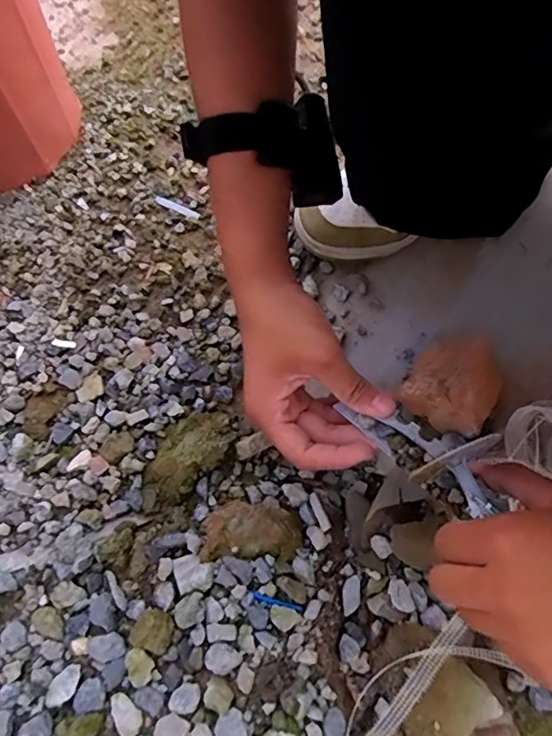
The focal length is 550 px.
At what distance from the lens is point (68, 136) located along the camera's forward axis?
59.7 centimetres

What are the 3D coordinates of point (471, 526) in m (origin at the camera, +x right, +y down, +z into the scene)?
(0.095, 0.077, 0.269)

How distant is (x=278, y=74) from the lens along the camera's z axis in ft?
1.07

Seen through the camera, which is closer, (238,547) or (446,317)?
(238,547)

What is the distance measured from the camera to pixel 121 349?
1.642 ft

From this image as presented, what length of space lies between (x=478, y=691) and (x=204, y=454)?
24.2cm

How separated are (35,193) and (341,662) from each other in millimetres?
521

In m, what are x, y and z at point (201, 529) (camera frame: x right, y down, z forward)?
(-0.056, 0.120, 0.410)

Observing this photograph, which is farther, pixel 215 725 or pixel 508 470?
pixel 215 725

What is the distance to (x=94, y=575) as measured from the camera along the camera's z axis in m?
0.39

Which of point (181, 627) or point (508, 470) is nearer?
point (508, 470)

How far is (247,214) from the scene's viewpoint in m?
0.33

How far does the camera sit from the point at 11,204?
567 millimetres

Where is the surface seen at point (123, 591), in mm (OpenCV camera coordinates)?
(-107, 157, 388)

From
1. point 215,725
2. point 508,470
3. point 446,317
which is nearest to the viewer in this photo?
point 508,470

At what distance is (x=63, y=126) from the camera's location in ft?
1.91

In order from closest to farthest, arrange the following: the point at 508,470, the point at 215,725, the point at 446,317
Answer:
the point at 508,470, the point at 215,725, the point at 446,317

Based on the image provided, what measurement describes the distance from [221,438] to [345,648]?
0.559 feet

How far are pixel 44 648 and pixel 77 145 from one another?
1.620 feet

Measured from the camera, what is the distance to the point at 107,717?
34.6 centimetres

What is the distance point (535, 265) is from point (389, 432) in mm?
275

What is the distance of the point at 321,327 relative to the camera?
33.3 centimetres

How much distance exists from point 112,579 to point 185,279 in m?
0.28
